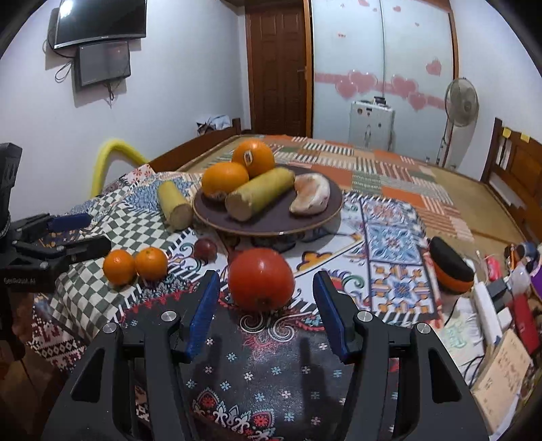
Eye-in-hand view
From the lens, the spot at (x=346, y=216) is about 263 mm away.
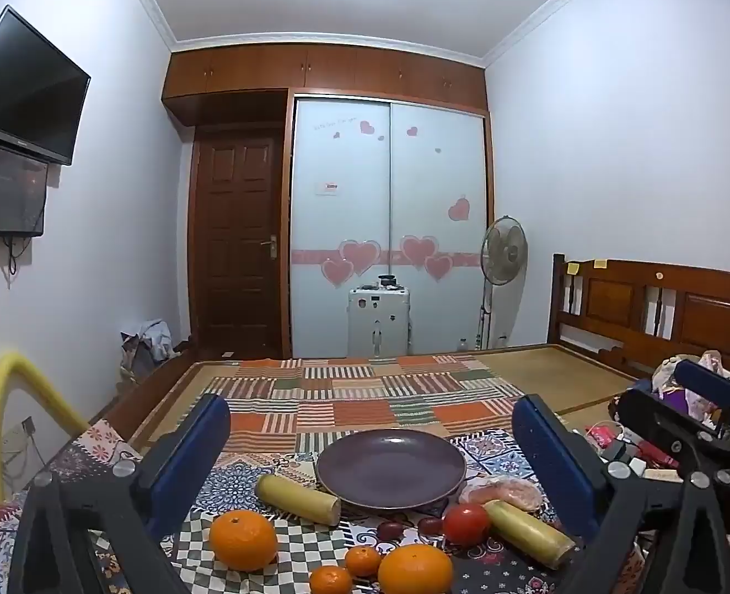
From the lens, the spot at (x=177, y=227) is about 2653 mm away.
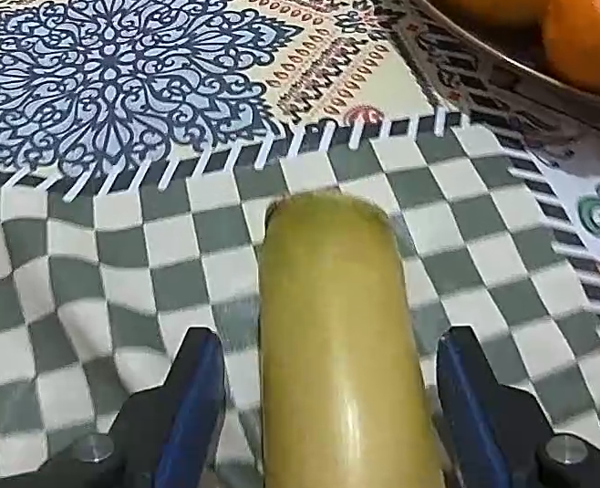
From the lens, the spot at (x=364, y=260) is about 118 mm away.
